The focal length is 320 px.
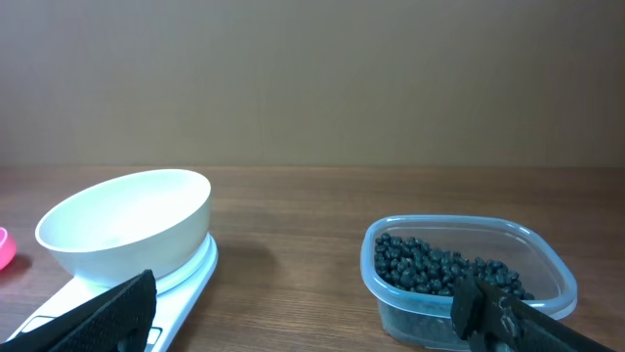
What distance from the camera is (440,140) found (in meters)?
0.582

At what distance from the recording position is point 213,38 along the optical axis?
22.63 inches

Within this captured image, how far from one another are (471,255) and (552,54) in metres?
0.387

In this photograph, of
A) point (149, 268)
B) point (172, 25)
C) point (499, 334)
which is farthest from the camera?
point (172, 25)

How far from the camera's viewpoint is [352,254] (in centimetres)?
39.1

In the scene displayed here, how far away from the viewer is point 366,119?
23.23 inches

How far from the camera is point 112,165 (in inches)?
28.74

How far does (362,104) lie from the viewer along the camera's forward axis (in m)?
0.578

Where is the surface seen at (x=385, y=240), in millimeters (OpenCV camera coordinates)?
(73, 62, 305)

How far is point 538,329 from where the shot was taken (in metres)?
0.064

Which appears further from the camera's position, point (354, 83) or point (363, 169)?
point (363, 169)

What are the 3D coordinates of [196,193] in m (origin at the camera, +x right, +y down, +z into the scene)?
(-0.135, 0.021, 0.381)

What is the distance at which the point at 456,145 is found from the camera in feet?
1.905

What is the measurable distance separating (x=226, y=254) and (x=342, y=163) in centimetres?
31.3

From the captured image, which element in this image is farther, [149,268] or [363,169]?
[363,169]

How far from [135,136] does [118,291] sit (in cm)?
71.2

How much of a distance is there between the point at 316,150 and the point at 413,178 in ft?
0.631
